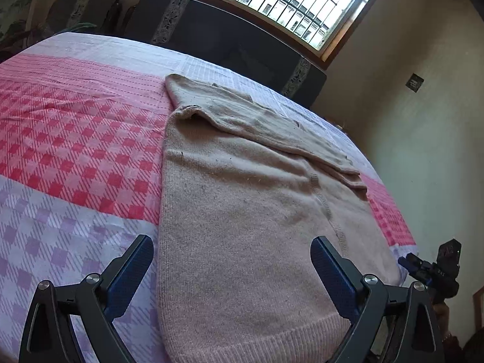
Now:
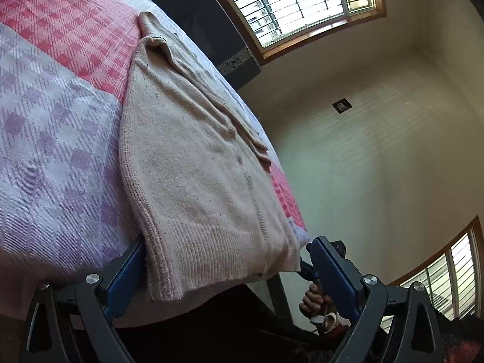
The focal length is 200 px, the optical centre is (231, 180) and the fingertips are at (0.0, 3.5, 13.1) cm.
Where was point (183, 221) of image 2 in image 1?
[246, 342]
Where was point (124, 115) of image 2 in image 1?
[159, 248]
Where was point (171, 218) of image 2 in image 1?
[230, 345]
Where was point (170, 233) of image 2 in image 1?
out of view
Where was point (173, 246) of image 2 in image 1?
out of view
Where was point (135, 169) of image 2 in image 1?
[177, 314]
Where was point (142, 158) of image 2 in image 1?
[189, 293]
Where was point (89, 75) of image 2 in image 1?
[113, 203]
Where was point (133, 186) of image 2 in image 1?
[174, 338]
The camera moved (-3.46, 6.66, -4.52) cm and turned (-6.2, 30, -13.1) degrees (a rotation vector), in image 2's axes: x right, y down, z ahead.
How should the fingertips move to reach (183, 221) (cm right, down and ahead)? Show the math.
Match in image 1: (246, 342)
Lens distortion: too large to triangulate
Depth ≈ 15.0 cm
Right of the camera ≈ -3.7 cm
Down from the camera ≈ 3.2 cm
From the fingertips = (right, down, depth) − fingertips = (-3.7, 3.2, 15.0) − (0.0, 3.5, 13.1) = (-3.7, -0.3, 1.9) cm
Between the fingers? no
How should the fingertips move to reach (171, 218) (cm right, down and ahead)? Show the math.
Match in image 1: (230, 345)
Lens distortion: too large to triangulate
Depth ≈ 13.8 cm
Right of the camera ≈ -4.3 cm
Down from the camera ≈ 2.8 cm
From the fingertips = (right, down, depth) − fingertips = (-4.3, 2.8, 13.8) − (0.0, 3.5, 13.1) = (-4.3, -0.7, 0.7) cm
Between the fingers? maybe
